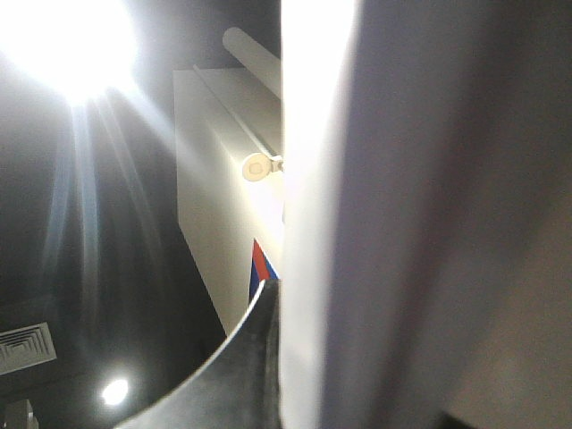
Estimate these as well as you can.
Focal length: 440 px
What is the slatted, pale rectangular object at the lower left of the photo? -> An air vent
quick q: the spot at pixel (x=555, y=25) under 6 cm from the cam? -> no
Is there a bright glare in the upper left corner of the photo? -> Yes, there is a bright glare in the upper left corner.
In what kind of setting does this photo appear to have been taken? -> An indoor room
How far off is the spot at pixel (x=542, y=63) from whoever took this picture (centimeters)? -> 11.2 cm
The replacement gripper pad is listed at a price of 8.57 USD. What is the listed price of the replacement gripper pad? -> 8.57 USD
